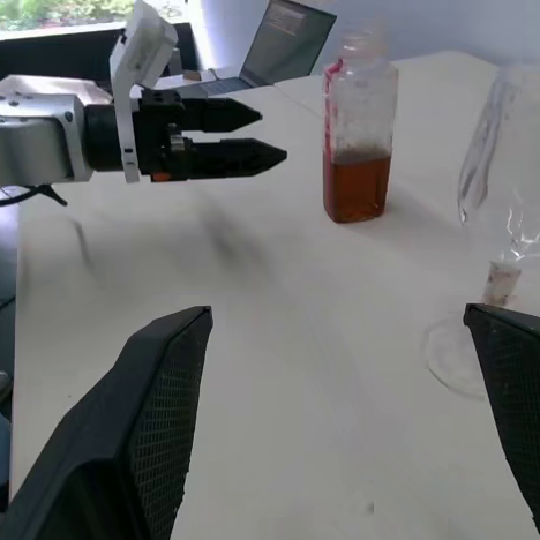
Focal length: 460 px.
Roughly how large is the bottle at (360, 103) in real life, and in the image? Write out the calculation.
Physical size ≈ 15.4 cm
Edge pixels: (359, 221), (361, 32)
Size in the image = √((361 - 359)² + (221 - 32)²) = 189 px
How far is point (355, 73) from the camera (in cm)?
33.6
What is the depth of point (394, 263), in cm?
37.2
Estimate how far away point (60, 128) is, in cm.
30.2
